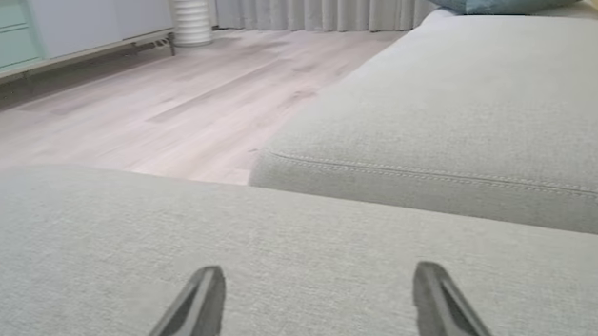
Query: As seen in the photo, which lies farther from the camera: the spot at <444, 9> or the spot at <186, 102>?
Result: The spot at <186, 102>.
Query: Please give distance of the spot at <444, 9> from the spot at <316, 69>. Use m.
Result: 0.99 metres.
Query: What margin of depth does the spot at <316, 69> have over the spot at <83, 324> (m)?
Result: 2.32 metres.
